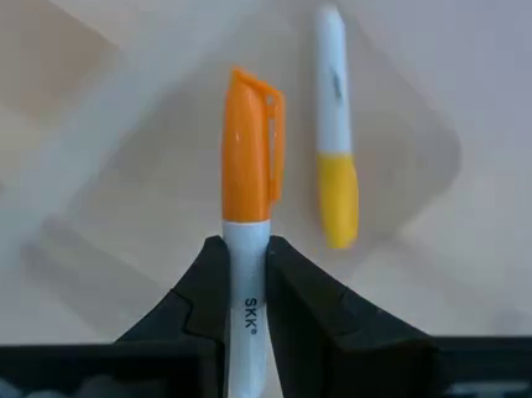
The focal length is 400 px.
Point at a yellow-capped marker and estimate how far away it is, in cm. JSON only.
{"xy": [335, 132], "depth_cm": 15.0}
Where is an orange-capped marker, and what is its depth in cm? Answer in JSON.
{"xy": [248, 207], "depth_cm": 9.3}
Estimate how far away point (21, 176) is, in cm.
16.1
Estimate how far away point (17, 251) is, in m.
0.169
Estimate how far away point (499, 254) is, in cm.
17.0
